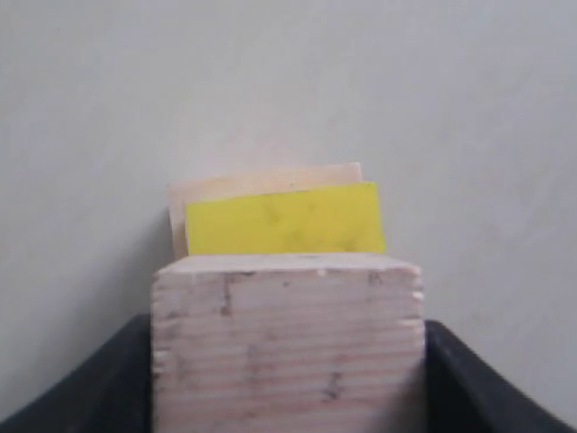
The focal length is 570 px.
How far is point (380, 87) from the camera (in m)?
0.320
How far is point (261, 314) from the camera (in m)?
0.100
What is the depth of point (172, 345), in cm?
9.9
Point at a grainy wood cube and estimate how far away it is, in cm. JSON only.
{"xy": [287, 355], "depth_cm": 10.0}
